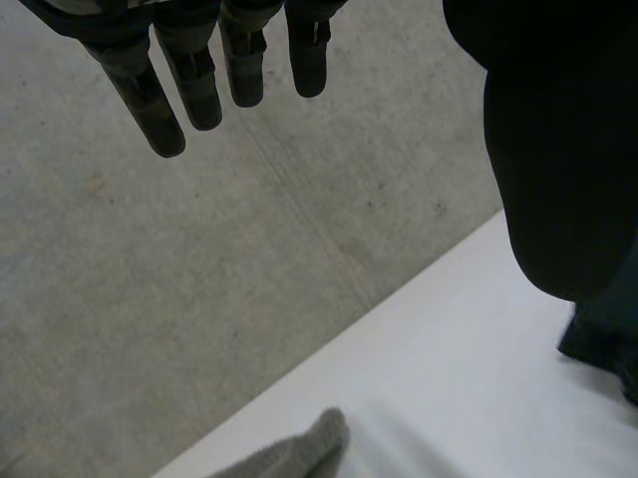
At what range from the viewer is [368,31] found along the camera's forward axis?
69.7 centimetres

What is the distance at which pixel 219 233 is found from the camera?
0.619 m

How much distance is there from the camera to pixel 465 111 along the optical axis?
0.736 metres

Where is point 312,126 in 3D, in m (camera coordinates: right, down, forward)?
(-0.013, -0.196, 0.663)

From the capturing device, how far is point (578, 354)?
0.906ft

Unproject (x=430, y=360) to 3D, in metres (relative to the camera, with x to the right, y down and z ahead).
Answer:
(0.113, 0.122, 0.400)

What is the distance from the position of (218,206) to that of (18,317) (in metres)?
0.320

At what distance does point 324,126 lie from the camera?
2.192 ft

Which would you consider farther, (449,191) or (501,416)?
(449,191)

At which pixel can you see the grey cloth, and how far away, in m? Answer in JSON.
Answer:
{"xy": [298, 452], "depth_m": 0.303}

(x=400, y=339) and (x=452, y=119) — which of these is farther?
(x=452, y=119)

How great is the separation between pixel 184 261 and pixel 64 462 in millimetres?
329

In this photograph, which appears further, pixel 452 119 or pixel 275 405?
pixel 452 119

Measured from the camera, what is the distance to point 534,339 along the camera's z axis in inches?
13.03

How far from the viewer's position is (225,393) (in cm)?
60.8

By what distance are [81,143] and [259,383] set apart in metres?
0.455

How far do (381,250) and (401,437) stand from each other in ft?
1.295

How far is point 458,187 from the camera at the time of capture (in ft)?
2.377
